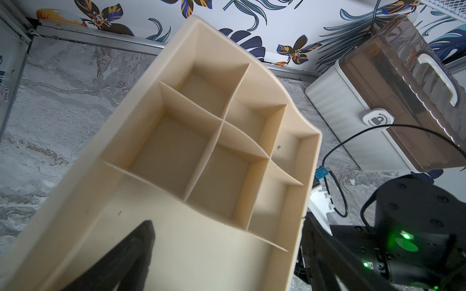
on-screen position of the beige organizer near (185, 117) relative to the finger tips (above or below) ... above
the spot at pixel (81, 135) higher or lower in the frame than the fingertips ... higher
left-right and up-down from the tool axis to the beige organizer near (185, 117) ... 3.6 cm to the left / 4.1 cm up
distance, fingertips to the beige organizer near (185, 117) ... 8.4 cm
